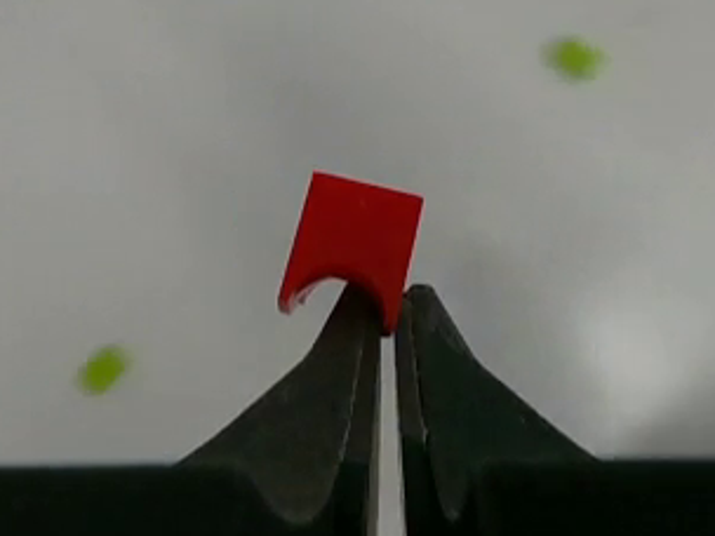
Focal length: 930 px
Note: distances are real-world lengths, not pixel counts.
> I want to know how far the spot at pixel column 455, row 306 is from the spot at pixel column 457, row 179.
0.046m
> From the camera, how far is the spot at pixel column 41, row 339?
0.364m
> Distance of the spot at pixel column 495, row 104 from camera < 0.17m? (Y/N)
N
